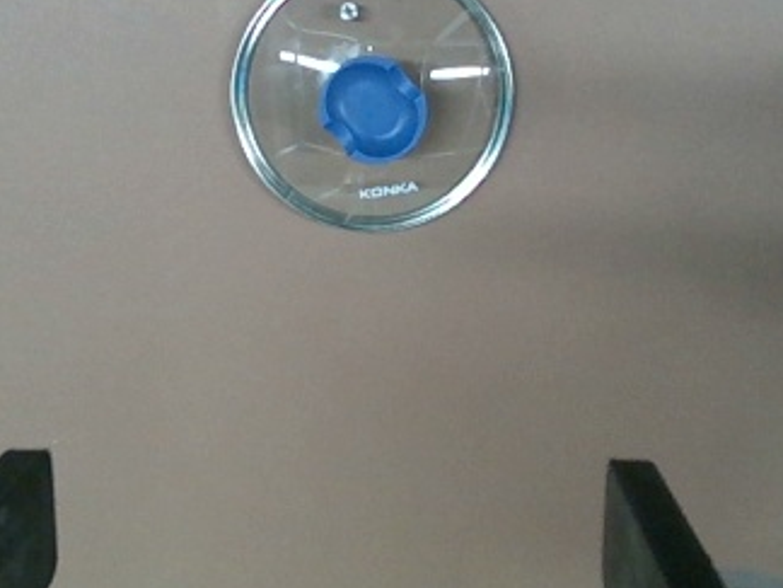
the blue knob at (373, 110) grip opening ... 62 millimetres
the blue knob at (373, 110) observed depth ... 516 millimetres
